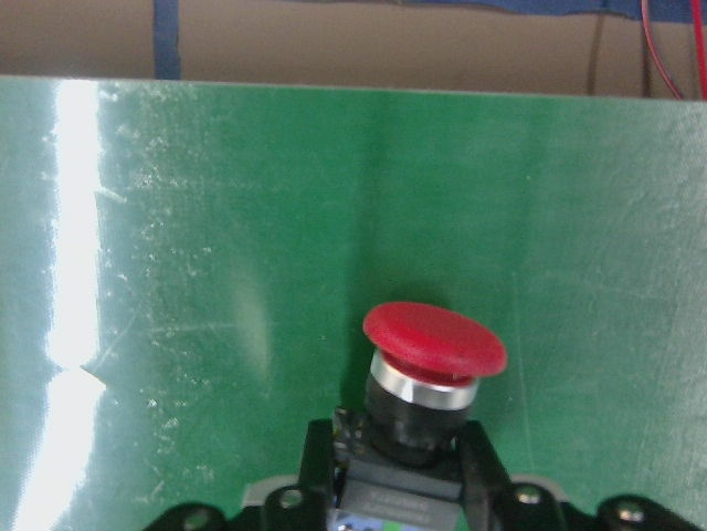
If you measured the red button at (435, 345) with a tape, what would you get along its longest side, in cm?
About 3.9 centimeters
